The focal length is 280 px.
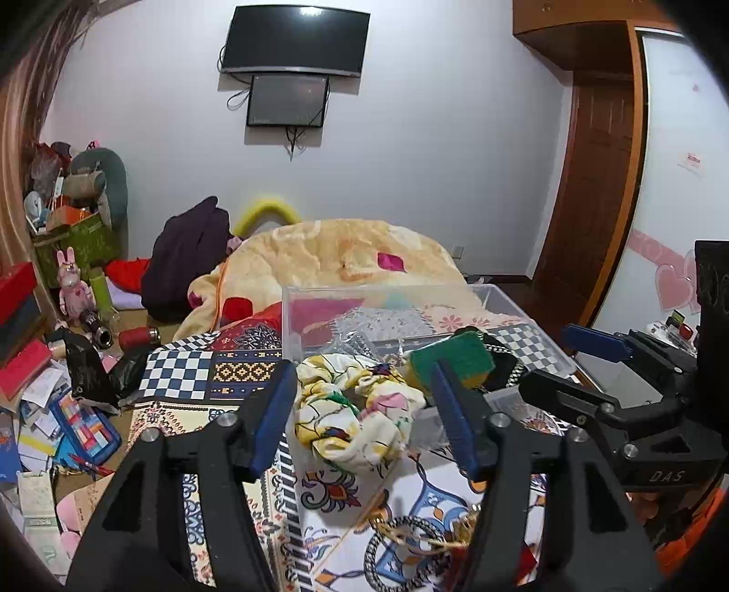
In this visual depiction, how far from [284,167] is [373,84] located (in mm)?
681

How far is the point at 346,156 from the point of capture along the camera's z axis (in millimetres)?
1412

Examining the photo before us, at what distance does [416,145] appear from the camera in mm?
1476

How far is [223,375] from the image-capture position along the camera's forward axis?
0.254 metres

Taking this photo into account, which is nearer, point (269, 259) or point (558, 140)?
point (269, 259)

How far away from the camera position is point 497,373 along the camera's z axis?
0.223 m

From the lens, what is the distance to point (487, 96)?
138.3 cm

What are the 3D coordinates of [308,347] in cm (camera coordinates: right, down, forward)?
(-6.3, 5.9, 30.3)

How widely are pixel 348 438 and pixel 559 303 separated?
2.397 m

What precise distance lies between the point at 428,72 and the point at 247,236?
144.2 centimetres

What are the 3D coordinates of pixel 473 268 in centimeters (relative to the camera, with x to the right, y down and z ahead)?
(85.1, -20.3, 207.4)

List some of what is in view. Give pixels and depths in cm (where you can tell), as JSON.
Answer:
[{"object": "green-and-yellow sponge", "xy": [451, 360]}, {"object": "clear plastic bin", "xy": [537, 339]}, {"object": "yellow floral cloth", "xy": [355, 410], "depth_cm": 14.1}, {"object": "door", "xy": [592, 196], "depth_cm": 148.8}]

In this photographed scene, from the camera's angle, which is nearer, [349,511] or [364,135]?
[349,511]

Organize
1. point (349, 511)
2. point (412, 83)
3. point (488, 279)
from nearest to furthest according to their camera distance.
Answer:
point (349, 511)
point (412, 83)
point (488, 279)

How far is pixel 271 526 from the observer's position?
139mm

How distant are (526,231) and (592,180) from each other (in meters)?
0.760

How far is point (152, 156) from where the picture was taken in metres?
1.061

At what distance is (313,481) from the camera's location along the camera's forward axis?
17.8 centimetres
